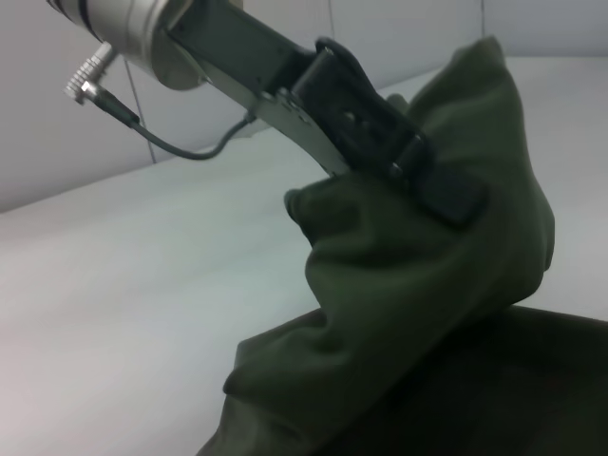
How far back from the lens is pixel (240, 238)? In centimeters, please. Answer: approx. 58.6 centimeters
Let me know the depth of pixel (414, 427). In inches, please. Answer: approx. 12.5 inches
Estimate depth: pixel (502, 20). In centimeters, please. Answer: approx. 116.6 centimeters
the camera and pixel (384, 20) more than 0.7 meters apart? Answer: yes
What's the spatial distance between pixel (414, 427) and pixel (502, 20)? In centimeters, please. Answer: approx. 105.2 centimeters
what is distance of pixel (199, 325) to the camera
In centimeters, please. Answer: approx. 45.1 centimeters
